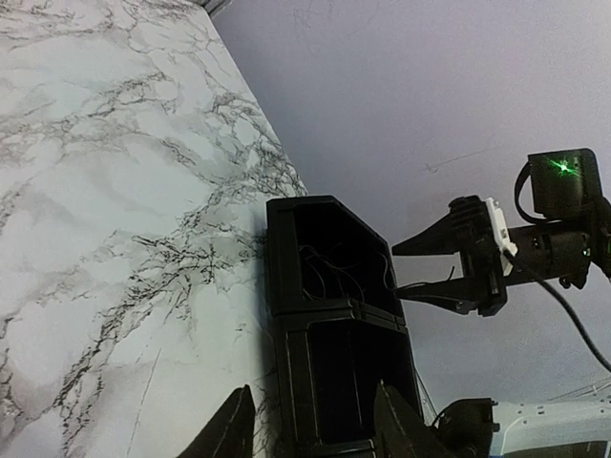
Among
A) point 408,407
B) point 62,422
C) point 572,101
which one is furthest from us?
point 572,101

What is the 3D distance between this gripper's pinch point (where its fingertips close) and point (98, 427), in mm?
139

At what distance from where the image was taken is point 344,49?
43.7 centimetres

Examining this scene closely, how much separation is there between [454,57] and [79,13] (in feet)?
1.556

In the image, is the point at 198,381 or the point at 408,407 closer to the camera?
the point at 408,407

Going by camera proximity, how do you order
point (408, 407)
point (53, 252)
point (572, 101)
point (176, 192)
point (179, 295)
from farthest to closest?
point (572, 101), point (176, 192), point (179, 295), point (53, 252), point (408, 407)

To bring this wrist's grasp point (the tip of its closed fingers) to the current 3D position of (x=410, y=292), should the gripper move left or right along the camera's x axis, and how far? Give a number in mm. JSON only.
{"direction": "right", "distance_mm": 91}

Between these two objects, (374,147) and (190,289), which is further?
(374,147)

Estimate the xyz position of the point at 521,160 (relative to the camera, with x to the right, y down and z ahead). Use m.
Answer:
(0.313, -0.111, 0.402)

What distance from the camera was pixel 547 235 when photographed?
0.250m

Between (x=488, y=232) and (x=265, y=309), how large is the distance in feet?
0.674

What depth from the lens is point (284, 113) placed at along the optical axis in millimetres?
498

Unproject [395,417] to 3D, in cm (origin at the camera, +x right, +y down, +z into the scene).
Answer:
(2.1, 4.6, 7.1)

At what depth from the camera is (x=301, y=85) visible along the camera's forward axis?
476 mm

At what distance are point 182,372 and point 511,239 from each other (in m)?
0.297

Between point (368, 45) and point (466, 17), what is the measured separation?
6.23 inches

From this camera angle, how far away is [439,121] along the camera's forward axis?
0.428 meters

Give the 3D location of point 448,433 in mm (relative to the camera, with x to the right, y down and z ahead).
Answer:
(171, 248, 327)

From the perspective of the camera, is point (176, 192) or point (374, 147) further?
point (374, 147)

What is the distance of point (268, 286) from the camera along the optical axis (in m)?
0.313

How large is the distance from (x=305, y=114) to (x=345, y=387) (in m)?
0.398

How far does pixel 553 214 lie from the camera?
245mm

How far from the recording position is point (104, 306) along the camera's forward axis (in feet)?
0.556

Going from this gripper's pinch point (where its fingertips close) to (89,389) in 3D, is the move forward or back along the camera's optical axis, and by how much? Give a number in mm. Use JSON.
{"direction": "forward", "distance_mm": 46}

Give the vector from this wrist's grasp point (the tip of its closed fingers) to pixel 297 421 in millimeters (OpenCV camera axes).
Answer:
(-12, 89, 127)

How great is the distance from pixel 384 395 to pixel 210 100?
1.207ft

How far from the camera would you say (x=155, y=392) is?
173mm
